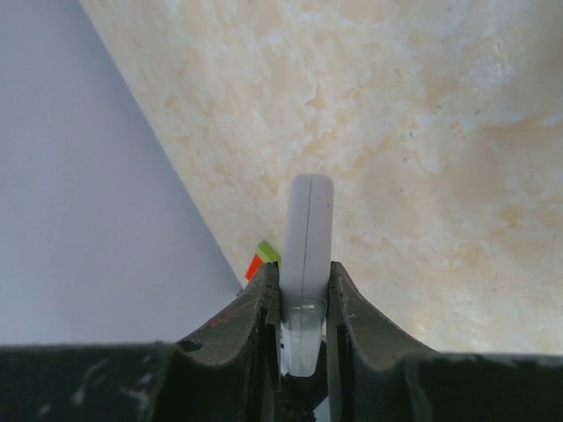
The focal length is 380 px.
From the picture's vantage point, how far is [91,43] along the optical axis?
681 millimetres

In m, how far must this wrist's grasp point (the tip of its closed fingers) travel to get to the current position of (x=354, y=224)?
0.188

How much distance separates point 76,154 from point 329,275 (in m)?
0.673

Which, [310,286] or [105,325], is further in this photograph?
[105,325]

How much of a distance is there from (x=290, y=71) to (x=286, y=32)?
0.029m

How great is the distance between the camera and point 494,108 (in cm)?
17.7

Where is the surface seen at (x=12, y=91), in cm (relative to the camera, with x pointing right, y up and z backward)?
(-42.0, 18.7, -63.3)

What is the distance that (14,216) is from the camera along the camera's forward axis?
0.636m

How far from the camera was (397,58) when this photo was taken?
8.17 inches

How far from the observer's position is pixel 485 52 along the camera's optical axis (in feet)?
0.549

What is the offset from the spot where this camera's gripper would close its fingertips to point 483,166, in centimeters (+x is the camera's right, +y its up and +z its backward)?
(10.0, 4.6, -4.9)

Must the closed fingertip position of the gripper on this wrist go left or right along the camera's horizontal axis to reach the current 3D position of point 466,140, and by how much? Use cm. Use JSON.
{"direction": "right", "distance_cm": 9.1}

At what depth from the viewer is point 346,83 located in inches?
9.85

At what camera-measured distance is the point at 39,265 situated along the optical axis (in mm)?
651

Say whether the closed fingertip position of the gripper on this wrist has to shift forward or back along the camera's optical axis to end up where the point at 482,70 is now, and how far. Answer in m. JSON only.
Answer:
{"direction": "forward", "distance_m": 0.024}

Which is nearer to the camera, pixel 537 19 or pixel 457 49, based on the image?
pixel 537 19

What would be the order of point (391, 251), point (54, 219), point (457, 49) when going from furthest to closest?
point (54, 219), point (391, 251), point (457, 49)

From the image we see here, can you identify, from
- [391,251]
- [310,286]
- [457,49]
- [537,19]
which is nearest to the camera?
[310,286]

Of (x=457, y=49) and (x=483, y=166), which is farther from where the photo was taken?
(x=483, y=166)

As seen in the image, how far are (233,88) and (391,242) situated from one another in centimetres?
20.9

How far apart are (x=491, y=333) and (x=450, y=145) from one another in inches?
5.77

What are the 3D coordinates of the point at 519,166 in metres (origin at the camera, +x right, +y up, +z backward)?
(0.120, 0.022, -0.181)

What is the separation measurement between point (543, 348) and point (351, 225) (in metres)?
0.168

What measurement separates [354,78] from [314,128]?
0.222 ft

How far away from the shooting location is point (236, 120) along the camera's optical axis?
1.325ft

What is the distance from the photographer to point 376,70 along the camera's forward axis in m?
0.224

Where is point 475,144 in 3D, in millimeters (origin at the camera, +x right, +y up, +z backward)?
(104, 36, -195)
